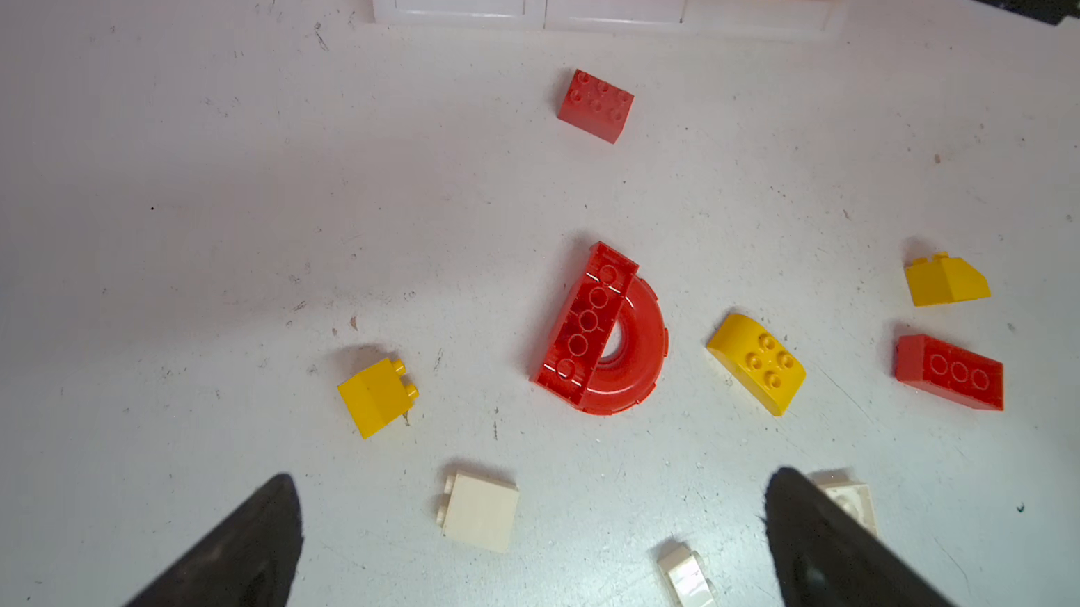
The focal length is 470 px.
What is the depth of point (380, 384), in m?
0.269
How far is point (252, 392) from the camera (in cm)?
28.0
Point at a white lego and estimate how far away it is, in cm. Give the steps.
Position in the image: (479, 511)
Edge pixels: (440, 497), (514, 518)
Size in pixels = √((514 − 440)² + (518 − 497)²) = 77 px
True size ≈ 4.4 cm
Depth = focal length × true size / size in pixels = 470 × 4.4 / 77 = 26.9 cm
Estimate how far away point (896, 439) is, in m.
0.327
